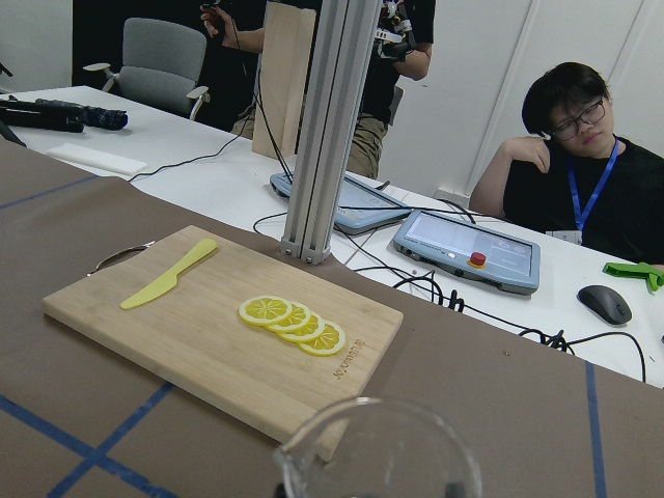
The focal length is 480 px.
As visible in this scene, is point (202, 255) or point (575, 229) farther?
point (575, 229)

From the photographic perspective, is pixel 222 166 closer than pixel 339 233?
No

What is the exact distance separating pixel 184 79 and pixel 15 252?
7.342ft

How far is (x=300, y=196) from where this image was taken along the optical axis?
64.2 cm

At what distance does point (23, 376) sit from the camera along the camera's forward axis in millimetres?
428

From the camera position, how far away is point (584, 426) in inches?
19.99

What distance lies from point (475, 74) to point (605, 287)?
5.319 ft

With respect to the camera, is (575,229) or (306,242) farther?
(575,229)

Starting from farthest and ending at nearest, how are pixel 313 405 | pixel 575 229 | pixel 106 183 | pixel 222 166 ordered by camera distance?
pixel 575 229 > pixel 222 166 > pixel 106 183 > pixel 313 405

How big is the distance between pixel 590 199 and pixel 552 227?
12.5cm

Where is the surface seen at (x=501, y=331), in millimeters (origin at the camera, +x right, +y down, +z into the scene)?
(222, 111, 632)

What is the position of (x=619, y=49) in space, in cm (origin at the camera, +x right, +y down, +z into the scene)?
(123.1, -85.1, 205.1)

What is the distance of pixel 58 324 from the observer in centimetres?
49.2

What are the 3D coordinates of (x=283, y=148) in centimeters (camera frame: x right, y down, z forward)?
(-14.2, -28.2, 137.5)

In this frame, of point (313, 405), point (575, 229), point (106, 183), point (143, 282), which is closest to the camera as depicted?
point (313, 405)

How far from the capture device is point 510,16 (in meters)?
2.144

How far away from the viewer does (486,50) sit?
2.233 metres

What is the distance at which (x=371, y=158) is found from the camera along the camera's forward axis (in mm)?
1591

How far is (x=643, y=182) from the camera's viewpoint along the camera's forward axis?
4.276ft

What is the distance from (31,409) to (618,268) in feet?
3.806

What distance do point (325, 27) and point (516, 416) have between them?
1.559 ft

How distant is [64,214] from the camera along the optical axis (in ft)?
2.238

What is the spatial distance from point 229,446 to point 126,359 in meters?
0.143
